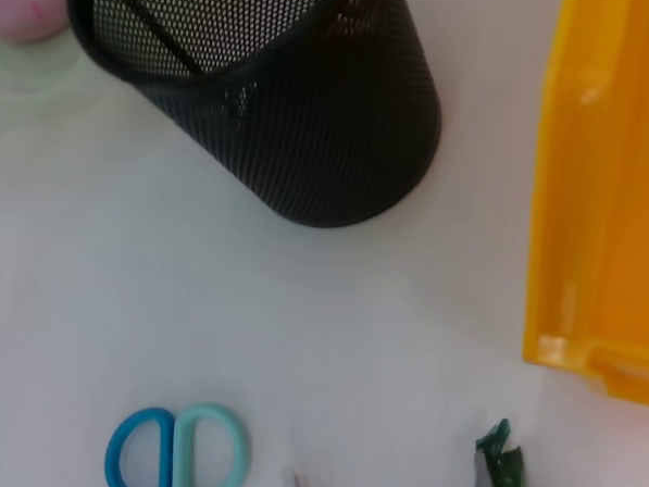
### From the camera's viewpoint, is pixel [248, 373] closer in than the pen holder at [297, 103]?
nope

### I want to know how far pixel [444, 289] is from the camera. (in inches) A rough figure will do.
9 inches

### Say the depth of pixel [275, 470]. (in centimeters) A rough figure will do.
22 centimeters

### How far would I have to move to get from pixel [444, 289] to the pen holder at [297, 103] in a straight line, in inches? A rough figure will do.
3 inches

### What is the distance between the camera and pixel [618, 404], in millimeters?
193 millimeters

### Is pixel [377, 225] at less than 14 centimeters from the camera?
nope

